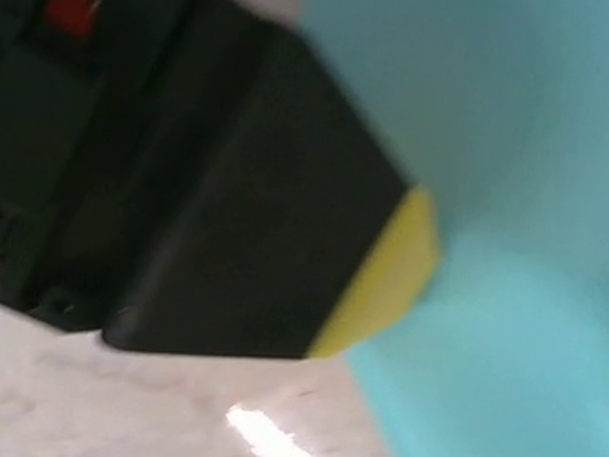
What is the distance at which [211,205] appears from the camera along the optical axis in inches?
4.44

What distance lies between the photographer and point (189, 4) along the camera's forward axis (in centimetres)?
10.7

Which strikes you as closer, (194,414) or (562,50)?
(562,50)

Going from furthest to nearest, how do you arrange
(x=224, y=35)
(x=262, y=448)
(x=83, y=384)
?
(x=83, y=384) > (x=262, y=448) > (x=224, y=35)

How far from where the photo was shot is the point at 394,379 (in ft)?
0.543

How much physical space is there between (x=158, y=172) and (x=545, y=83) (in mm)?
83

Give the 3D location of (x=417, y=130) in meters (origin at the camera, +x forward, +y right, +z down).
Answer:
(0.168, 0.024, -0.021)

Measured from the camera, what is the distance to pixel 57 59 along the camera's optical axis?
8.4 centimetres

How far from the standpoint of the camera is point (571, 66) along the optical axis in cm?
15.2

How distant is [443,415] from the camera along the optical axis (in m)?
0.159

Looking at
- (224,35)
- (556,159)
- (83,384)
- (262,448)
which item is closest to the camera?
(224,35)

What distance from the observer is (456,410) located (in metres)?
0.158

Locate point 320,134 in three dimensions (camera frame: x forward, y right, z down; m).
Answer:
(0.117, 0.002, -0.015)

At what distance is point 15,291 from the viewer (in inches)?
4.45

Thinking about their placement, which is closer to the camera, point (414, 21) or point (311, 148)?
point (311, 148)

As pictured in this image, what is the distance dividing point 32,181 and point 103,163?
2.7cm

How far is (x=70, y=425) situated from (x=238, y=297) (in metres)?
0.130

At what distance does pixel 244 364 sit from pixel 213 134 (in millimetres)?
90

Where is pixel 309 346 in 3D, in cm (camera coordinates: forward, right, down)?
(12.9, 0.1, 2.1)

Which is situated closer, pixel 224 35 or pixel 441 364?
pixel 224 35

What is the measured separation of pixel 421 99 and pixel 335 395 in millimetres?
71

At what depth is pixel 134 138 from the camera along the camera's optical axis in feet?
0.368

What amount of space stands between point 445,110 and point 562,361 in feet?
0.190
